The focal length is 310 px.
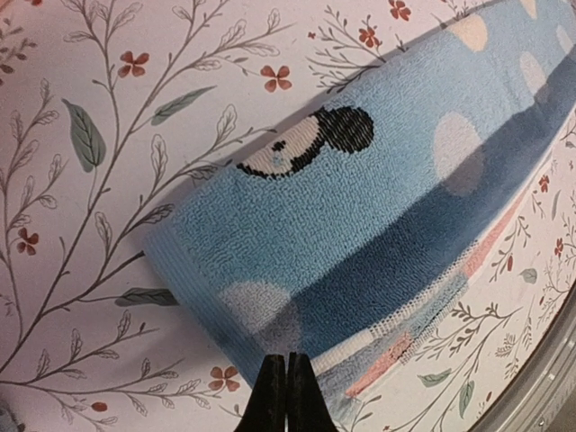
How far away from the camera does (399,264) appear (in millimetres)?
132

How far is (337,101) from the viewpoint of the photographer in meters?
0.128

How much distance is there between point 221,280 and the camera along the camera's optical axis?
0.115 m

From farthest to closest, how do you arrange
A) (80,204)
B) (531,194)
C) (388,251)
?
(531,194) → (388,251) → (80,204)

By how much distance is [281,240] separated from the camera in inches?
4.76

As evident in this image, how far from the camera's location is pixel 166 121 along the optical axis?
4.43 inches

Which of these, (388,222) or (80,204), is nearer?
(80,204)

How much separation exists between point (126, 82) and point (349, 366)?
0.158 metres

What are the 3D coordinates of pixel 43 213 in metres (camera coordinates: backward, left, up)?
(-0.099, 0.099, -0.001)

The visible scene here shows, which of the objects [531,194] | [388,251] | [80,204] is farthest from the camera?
[531,194]

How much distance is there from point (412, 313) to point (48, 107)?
188 mm

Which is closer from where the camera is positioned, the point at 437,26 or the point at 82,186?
the point at 82,186

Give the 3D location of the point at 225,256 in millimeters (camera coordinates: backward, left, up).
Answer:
(-115, 23, -17)

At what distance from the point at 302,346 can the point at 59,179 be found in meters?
0.123

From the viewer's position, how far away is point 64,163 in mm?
101

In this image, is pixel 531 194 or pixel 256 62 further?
pixel 531 194

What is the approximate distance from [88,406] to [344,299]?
0.129 meters

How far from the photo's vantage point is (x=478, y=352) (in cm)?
15.9

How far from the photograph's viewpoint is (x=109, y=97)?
106 mm

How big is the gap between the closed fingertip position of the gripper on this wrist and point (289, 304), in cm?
3.1

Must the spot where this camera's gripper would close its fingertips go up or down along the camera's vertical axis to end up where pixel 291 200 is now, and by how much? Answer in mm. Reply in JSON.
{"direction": "up", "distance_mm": 56}

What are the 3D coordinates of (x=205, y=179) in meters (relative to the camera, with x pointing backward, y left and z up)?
(-0.117, 0.031, 0.013)

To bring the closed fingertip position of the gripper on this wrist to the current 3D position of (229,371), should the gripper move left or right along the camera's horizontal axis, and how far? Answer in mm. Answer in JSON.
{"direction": "left", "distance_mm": 24}

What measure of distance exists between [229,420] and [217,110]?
138mm

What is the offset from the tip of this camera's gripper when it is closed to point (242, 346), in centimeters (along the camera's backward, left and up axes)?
(-2.3, 1.8, -0.4)

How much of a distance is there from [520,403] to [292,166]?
29.1 centimetres

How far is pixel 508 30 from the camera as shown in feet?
0.528
